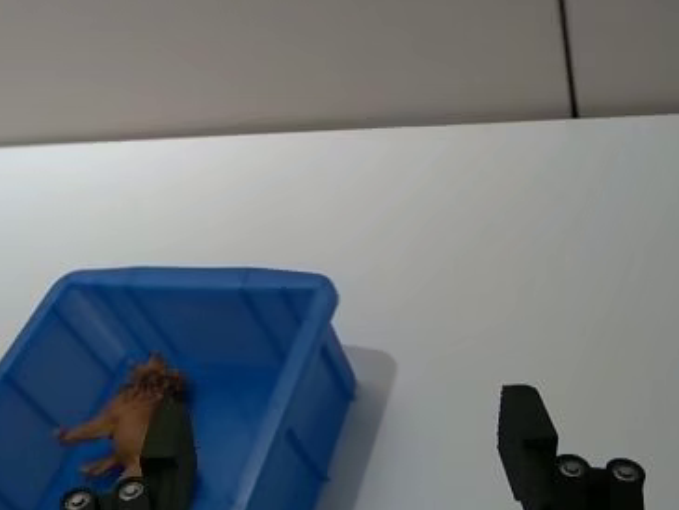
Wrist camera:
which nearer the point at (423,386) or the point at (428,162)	The point at (423,386).
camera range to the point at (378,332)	0.417m.
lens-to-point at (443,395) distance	0.376m.
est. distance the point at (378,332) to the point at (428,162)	0.146m.
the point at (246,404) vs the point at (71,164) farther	The point at (71,164).
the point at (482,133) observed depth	0.514m.
